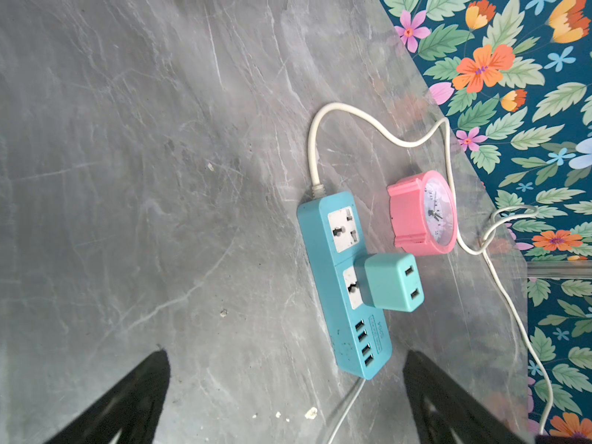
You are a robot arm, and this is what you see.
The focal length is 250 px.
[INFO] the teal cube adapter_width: 4.3 cm
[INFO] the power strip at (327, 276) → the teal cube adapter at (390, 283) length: 5.3 cm
